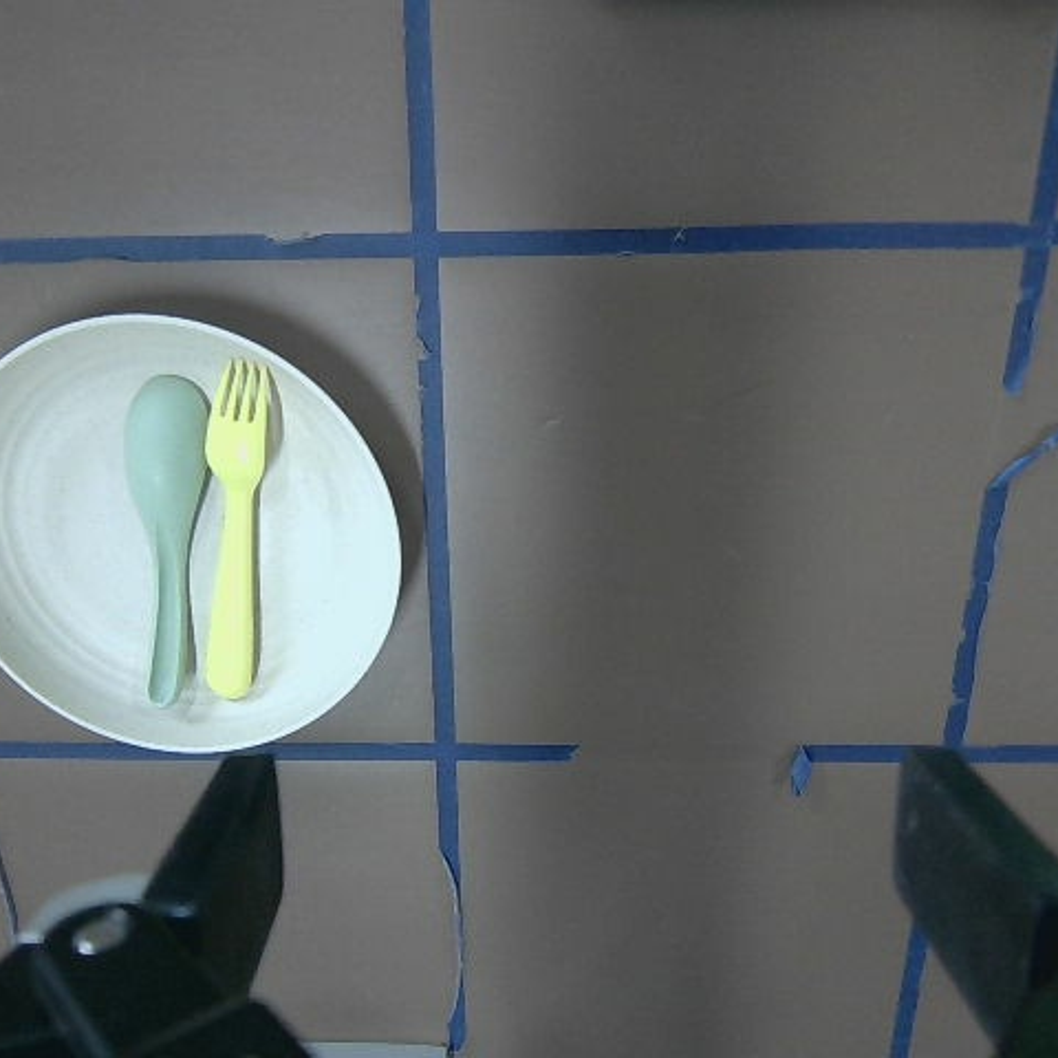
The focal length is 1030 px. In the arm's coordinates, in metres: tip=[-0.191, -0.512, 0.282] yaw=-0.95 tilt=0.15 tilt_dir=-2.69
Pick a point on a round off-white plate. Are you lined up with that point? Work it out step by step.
Round off-white plate: pixel (40, 541)
Going straight down, the gripper lands at: (570, 379)
Error right in the image ≈ -0.236 m
Error up in the image ≈ -0.069 m
Image right, in the arm's axes = (cos(yaw), sin(yaw)) = (cos(-0.95), sin(-0.95)) = (0.582, -0.813)
Image up, in the arm's axes = (-sin(yaw), cos(yaw)) = (0.813, 0.582)
Move = error right * image right + error up * image up = -0.236 * (0.582, -0.813) + (-0.069) * (0.813, 0.582) = (-0.193, 0.152) m
Target = tip + move = (-0.191, -0.512) + (-0.193, 0.152) = (-0.384, -0.360) m
Length of the move = sqrt((-0.193)^2 + 0.152^2) = 0.246 m
Lined up (within 0.02 m)? 0.246 >= 0.02, so no
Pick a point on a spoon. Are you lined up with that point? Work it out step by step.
Spoon: pixel (168, 417)
Going straight down, the gripper lands at: (570, 379)
Error right in the image ≈ -0.168 m
Error up in the image ≈ -0.011 m
Image right, in the arm's axes = (cos(yaw), sin(yaw)) = (cos(-0.95), sin(-0.95)) = (0.582, -0.813)
Image up, in the arm's axes = (-sin(yaw), cos(yaw)) = (0.813, 0.582)
Move = error right * image right + error up * image up = -0.168 * (0.582, -0.813) + (-0.011) * (0.813, 0.582) = (-0.107, 0.130) m
Target = tip + move = (-0.191, -0.512) + (-0.107, 0.130) = (-0.298, -0.382) m
Length of the move = sqrt((-0.107)^2 + 0.130^2) = 0.168 m
Lined up (within 0.02 m)? 0.168 >= 0.02, so no
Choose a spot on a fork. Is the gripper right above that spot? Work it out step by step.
Fork: pixel (236, 435)
Going straight down, the gripper lands at: (570, 379)
Error right in the image ≈ -0.137 m
Error up in the image ≈ -0.018 m
Image right, in the arm's axes = (cos(yaw), sin(yaw)) = (cos(-0.95), sin(-0.95)) = (0.582, -0.813)
Image up, in the arm's axes = (-sin(yaw), cos(yaw)) = (0.813, 0.582)
Move = error right * image right + error up * image up = -0.137 * (0.582, -0.813) + (-0.018) * (0.813, 0.582) = (-0.094, 0.101) m
Target = tip + move = (-0.191, -0.512) + (-0.094, 0.101) = (-0.285, -0.411) m
Length of the move = sqrt((-0.094)^2 + 0.101^2) = 0.138 m
Lined up (within 0.02 m)? 0.138 >= 0.02, so no
